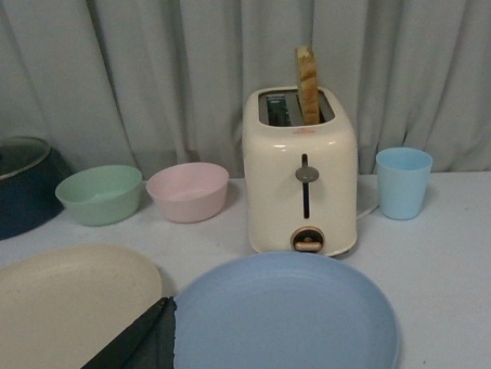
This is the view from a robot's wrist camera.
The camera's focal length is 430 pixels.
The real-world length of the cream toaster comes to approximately 19.1 centimetres.
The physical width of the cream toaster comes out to 12.9 centimetres.
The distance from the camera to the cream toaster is 45.9 centimetres.
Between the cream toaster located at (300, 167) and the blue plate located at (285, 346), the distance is 18.2 centimetres.
